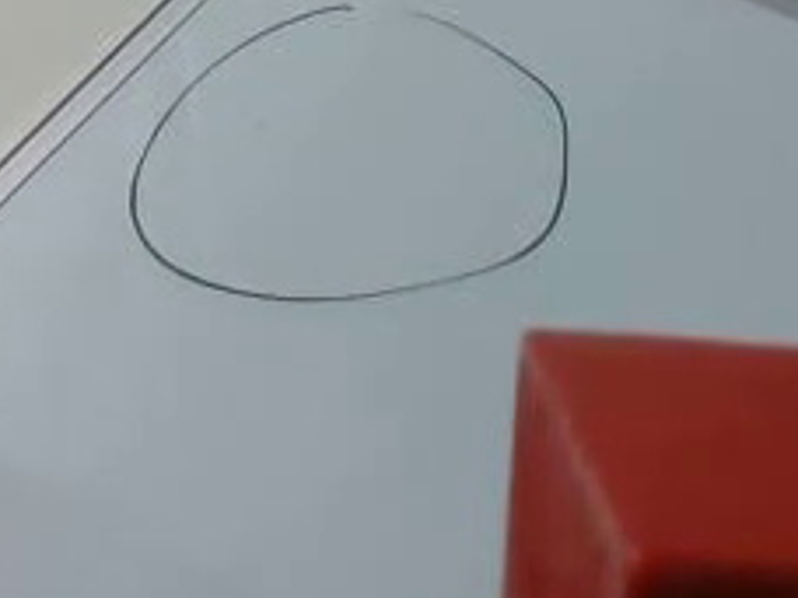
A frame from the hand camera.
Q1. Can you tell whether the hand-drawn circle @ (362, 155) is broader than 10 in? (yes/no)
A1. No.

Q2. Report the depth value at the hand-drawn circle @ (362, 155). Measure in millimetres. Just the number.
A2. 659

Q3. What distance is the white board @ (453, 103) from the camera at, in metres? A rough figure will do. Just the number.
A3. 0.67

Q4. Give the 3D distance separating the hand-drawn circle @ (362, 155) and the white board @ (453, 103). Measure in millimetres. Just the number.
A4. 36

